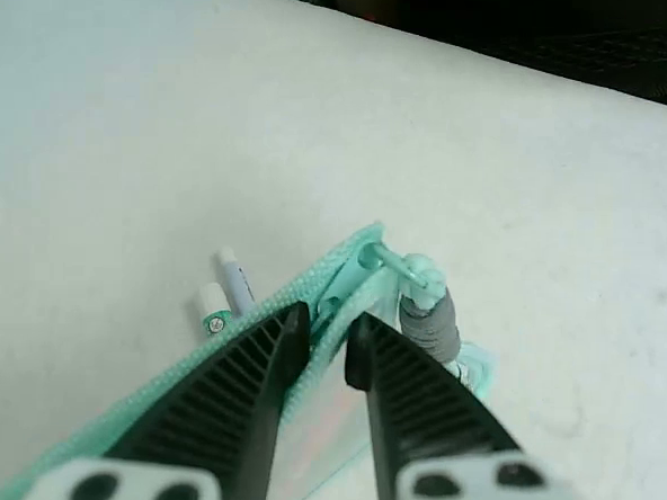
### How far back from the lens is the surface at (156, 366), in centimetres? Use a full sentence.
Relative to the camera, the surface at (156, 366) sits at a depth of 31.3 centimetres.

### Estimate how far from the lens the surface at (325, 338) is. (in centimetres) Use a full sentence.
The surface at (325, 338) has a depth from the camera of 14.0 centimetres.

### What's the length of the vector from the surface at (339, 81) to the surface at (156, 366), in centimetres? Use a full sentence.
The surface at (339, 81) and the surface at (156, 366) sit about 23.6 centimetres from each other.

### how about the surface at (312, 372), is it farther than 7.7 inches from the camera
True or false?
false

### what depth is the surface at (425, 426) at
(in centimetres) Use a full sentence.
In camera coordinates, the surface at (425, 426) has a depth of 9.0 centimetres.

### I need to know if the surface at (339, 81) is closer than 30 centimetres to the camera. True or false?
false

